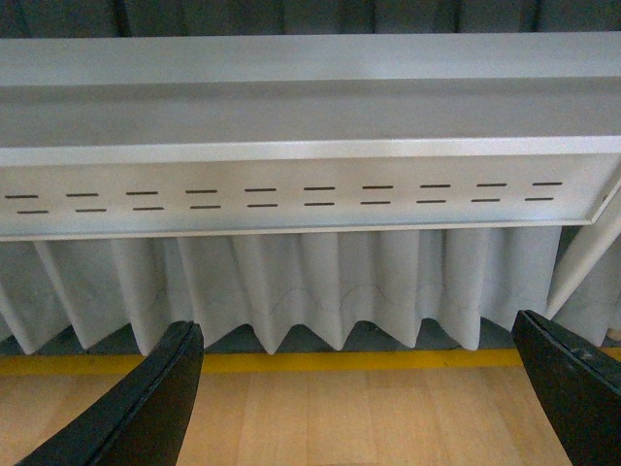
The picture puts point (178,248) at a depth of 75.5cm.
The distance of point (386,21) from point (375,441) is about 67.0cm.
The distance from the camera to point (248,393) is 71.5cm.
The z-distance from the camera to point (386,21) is 55.7cm.
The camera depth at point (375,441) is 65.8cm.
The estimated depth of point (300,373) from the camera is 73.6cm.
